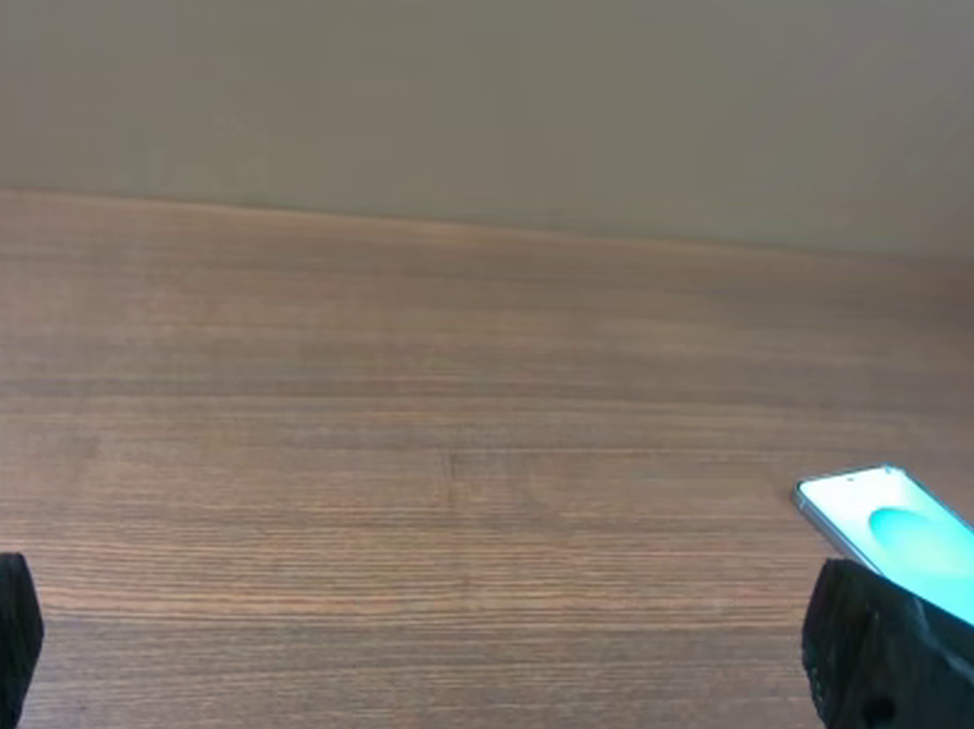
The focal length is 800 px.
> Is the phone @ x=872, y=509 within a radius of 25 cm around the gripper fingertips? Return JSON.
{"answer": false}
